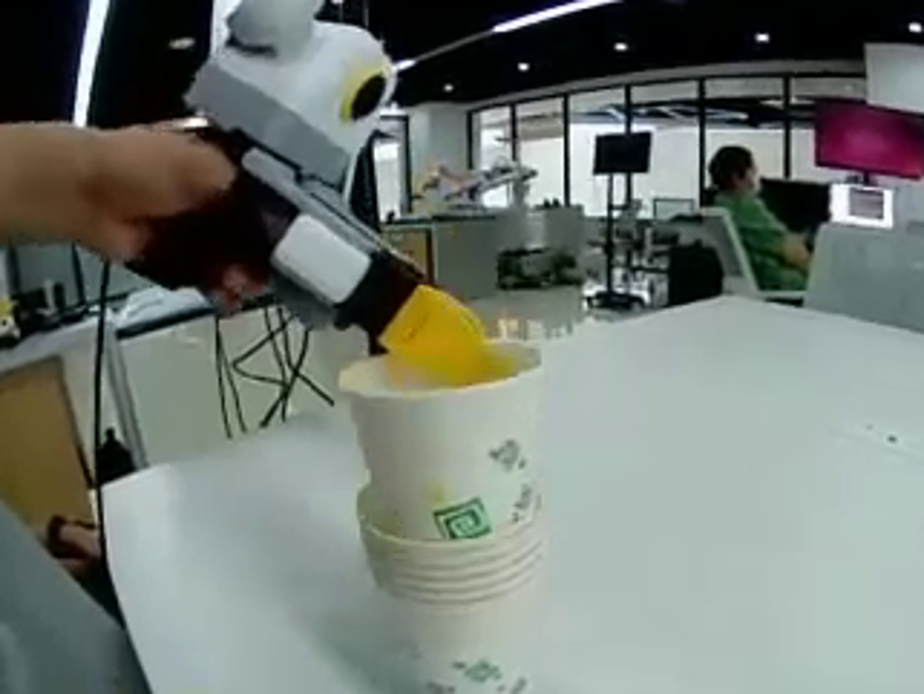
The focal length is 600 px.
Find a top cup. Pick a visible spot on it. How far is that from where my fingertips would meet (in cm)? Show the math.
Where the fingertips would meet: at (595, 667), depth ≈ 12.8 cm
Top cup: at (447, 450), depth ≈ 18.6 cm
Forward = object depth − fingertip depth = 18.6 − 12.8 = 5.8 cm
Right of the fingertips ≈ -4.2 cm
Down from the fingertips ≈ -4.6 cm
Straight-line distance = √(forward² + right² + down²) = √(5.8² + (-4.2)² + (-4.6)²) = 8.5 cm
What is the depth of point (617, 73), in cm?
496.4
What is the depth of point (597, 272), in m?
5.30
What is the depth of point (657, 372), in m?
0.74
